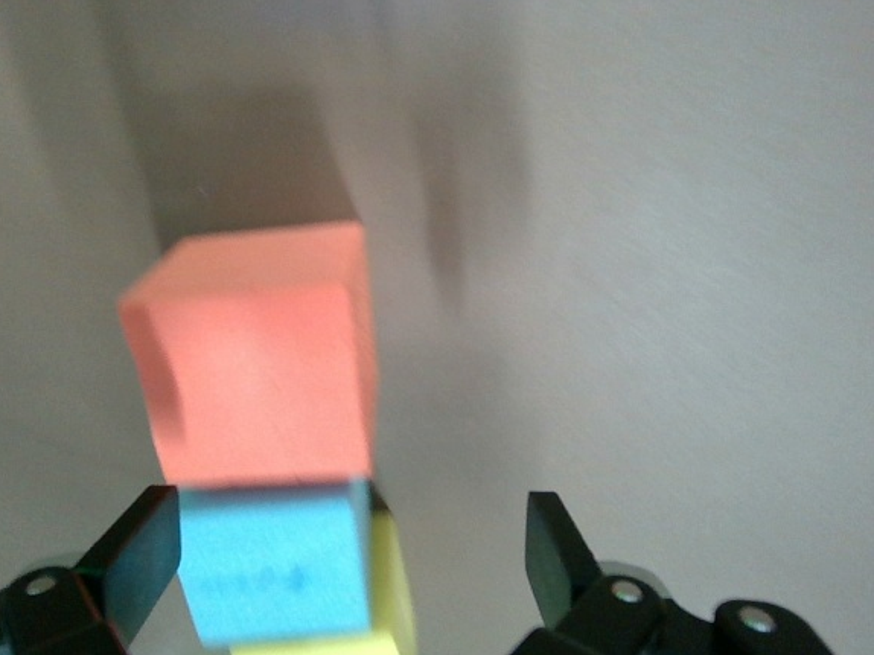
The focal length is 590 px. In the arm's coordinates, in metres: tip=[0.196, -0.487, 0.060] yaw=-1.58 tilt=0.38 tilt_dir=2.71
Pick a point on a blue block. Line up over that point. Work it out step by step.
Blue block: pixel (273, 558)
Going straight down, the gripper lands at: (394, 380)
Offset right in the picture ≈ -0.028 m
Offset up in the picture ≈ -0.025 m
Picture right, in the arm's axes = (cos(yaw), sin(yaw)) = (cos(-1.58), sin(-1.58)) = (-0.009, -1.000)
Picture up, in the arm's axes = (-sin(yaw), cos(yaw)) = (1.000, -0.009)
Move = offset right × picture right + offset up × picture up = -0.028 × (-0.009, -1.000) + (-0.025) × (1.000, -0.009) = (-0.025, 0.028) m
Goal = tip + move = (0.196, -0.487) + (-0.025, 0.028) = (0.171, -0.459) m
Distance to move = √((-0.025)² + 0.028²) = 0.038 m
Lined up already (within 0.02 m)? 0.038 ≥ 0.02, so no
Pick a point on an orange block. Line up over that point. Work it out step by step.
Orange block: pixel (250, 325)
Going straight down, the gripper lands at: (394, 380)
Offset right in the picture ≈ -0.026 m
Offset up in the picture ≈ 0.057 m
Picture right, in the arm's axes = (cos(yaw), sin(yaw)) = (cos(-1.58), sin(-1.58)) = (-0.009, -1.000)
Picture up, in the arm's axes = (-sin(yaw), cos(yaw)) = (1.000, -0.009)
Move = offset right × picture right + offset up × picture up = -0.026 × (-0.009, -1.000) + 0.057 × (1.000, -0.009) = (0.057, 0.025) m
Goal = tip + move = (0.196, -0.487) + (0.057, 0.025) = (0.253, -0.462) m
Distance to move = √(0.057² + 0.025²) = 0.062 m
Lined up already (within 0.02 m)? 0.062 ≥ 0.02, so no
